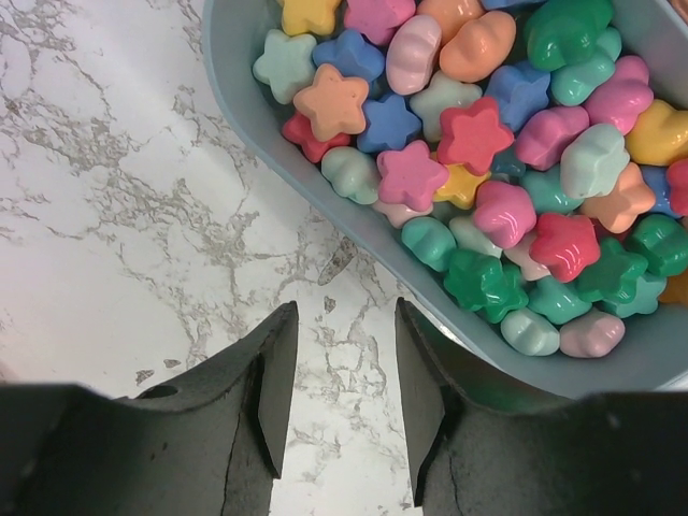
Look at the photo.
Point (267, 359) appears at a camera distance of 9.4 cm.
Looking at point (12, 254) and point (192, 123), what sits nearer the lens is point (192, 123).
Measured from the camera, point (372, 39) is 13.8 cm away.
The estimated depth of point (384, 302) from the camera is 18.9 cm.
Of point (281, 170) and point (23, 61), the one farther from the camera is point (23, 61).
